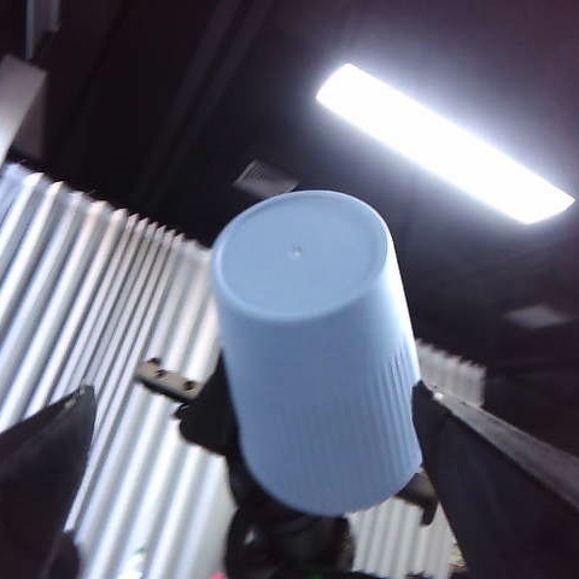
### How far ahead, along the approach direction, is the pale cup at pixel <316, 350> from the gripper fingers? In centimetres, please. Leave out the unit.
2.2

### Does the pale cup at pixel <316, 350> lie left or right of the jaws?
right

